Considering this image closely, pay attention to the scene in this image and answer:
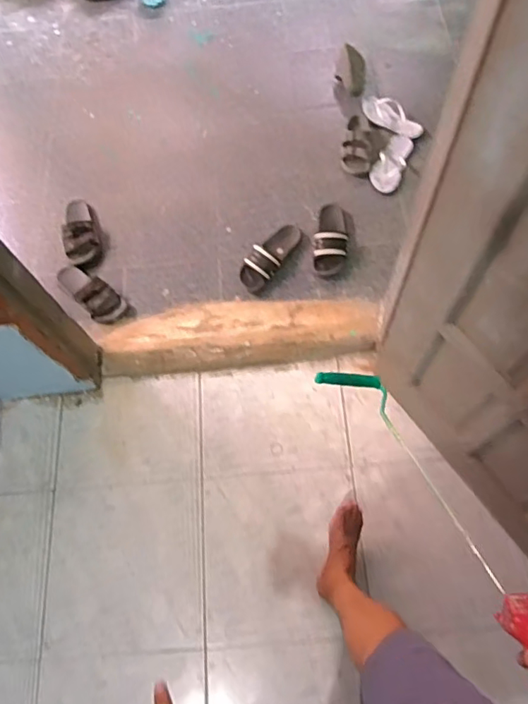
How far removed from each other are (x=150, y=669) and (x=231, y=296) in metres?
0.994

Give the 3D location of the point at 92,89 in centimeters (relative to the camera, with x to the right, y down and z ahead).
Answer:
(-63.0, -96.8, 191.1)

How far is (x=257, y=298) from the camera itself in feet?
5.108

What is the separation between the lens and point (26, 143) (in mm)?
1885

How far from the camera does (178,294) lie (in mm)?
1602

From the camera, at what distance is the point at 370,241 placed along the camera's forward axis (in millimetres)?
1713

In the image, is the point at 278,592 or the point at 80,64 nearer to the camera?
the point at 278,592

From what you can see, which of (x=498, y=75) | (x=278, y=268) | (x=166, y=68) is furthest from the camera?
(x=166, y=68)

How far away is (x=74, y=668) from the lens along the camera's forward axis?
124.2 centimetres

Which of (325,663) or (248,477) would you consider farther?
(248,477)

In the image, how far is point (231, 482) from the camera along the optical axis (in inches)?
54.53

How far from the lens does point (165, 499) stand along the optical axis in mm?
1375

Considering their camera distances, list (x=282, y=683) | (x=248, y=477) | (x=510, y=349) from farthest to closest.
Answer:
(x=248, y=477) → (x=282, y=683) → (x=510, y=349)

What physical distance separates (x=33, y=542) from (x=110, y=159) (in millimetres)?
1254

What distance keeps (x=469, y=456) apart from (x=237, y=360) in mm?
664

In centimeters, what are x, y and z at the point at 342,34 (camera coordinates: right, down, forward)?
(29.8, -120.0, 196.2)

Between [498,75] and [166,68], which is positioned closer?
[498,75]

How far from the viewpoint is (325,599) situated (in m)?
1.223

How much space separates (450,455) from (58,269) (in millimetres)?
1292

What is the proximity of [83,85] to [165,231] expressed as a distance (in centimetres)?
72.4

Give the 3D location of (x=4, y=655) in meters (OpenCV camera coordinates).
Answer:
(-0.628, 0.736, 1.257)

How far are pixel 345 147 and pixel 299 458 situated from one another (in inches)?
40.90

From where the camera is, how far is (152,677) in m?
1.220
